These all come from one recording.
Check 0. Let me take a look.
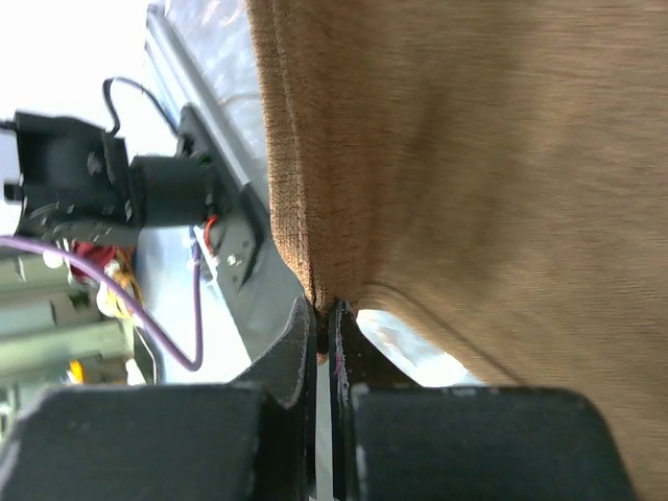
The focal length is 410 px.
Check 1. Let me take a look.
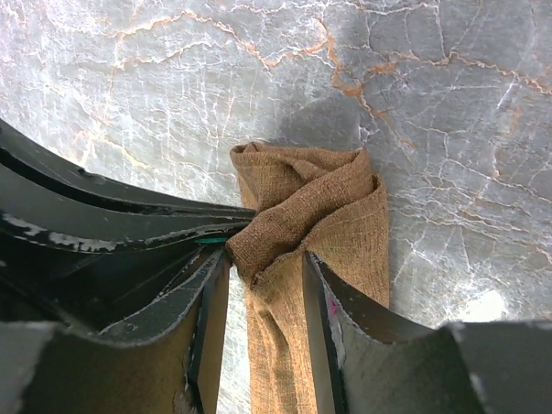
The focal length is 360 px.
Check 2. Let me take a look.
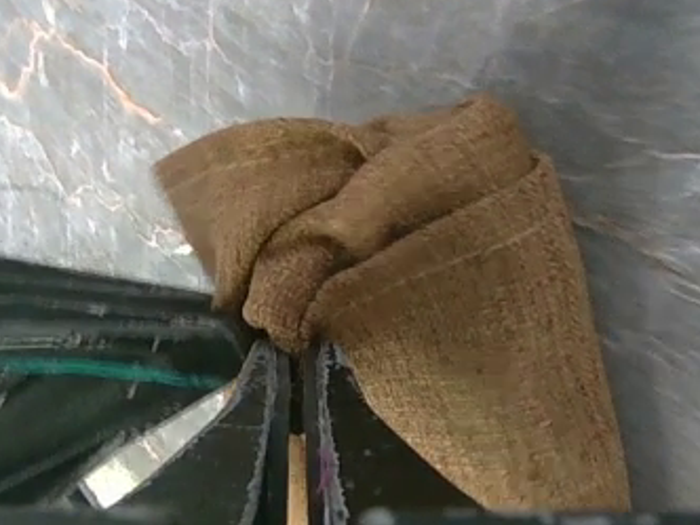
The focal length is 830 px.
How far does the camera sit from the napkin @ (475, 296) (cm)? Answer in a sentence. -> The napkin @ (475, 296) has a depth from the camera of 14.1 cm.
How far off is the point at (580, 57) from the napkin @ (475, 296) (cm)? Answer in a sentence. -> A string stretched from the napkin @ (475, 296) to the point at (580, 57) would measure 4.5 cm.
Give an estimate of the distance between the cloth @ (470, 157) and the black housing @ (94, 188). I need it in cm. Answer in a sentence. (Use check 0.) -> The distance of the cloth @ (470, 157) from the black housing @ (94, 188) is about 25.7 cm.
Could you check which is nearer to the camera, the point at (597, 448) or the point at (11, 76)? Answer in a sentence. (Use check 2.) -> For the point at (597, 448) versus the point at (11, 76), closer to the camera is the point at (597, 448).
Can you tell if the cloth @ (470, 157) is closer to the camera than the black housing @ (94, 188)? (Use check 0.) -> Yes.
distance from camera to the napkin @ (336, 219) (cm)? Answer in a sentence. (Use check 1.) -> The photo places the napkin @ (336, 219) at a depth of 14.6 cm.
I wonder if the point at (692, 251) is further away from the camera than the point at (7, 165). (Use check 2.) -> No.
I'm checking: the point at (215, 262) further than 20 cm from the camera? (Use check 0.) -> Yes.
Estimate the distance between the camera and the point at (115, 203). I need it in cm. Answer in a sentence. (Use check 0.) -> Seen from the camera, the point at (115, 203) lies at a depth of 29.6 cm.
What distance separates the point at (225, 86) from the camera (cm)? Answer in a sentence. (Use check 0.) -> The depth of the point at (225, 86) is 34.1 cm.
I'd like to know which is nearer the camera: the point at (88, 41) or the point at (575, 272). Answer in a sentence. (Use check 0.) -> Of the point at (88, 41) and the point at (575, 272), the lower depth value goes to the point at (575, 272).
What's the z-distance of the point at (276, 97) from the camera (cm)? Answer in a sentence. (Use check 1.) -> Measured from the camera, the point at (276, 97) is 19.1 cm away.
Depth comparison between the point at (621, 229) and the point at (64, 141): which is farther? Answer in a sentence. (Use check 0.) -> In terms of distance to the camera, between the point at (621, 229) and the point at (64, 141) the larger belongs to the point at (64, 141).
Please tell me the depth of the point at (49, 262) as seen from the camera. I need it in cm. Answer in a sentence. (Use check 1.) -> The range from the camera to the point at (49, 262) is 9.8 cm.
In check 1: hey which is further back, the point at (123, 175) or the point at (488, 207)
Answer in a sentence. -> Between the point at (123, 175) and the point at (488, 207), the greater distance from the camera belongs to the point at (123, 175).
